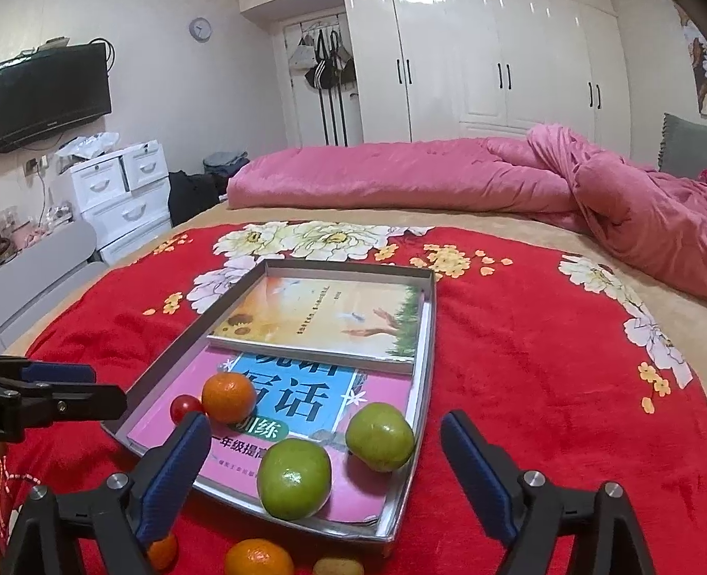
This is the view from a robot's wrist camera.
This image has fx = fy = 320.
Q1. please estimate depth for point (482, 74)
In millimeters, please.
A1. ~1927 millimeters.

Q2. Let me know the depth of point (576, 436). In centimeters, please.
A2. ~17.6 centimeters.

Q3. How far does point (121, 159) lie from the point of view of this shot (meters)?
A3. ~1.111 meters.

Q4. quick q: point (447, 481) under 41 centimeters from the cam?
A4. Yes.

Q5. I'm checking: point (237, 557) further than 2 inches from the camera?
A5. Yes.

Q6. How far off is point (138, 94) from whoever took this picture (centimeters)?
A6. ~138.0 centimeters.

